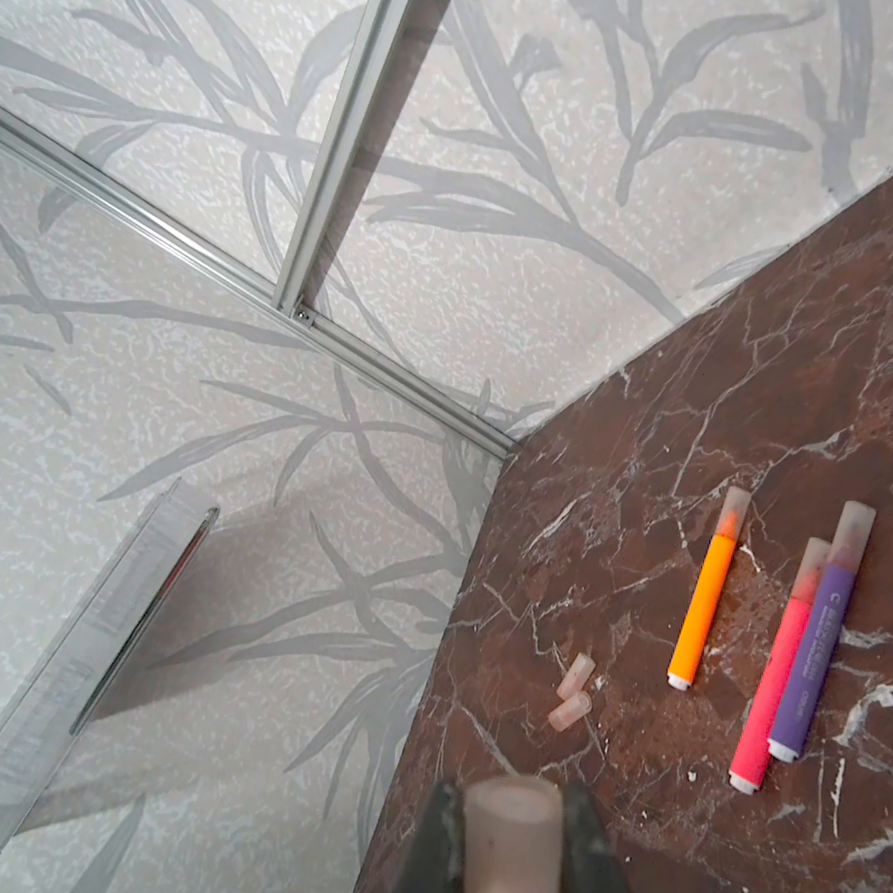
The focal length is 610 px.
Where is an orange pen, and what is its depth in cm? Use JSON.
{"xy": [690, 647], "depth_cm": 39.5}
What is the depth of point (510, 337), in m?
0.81
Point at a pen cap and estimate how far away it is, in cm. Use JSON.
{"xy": [859, 515], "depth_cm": 33.3}
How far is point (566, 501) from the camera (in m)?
0.69
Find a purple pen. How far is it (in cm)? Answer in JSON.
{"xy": [787, 741], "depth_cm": 30.5}
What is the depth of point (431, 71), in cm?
56.6
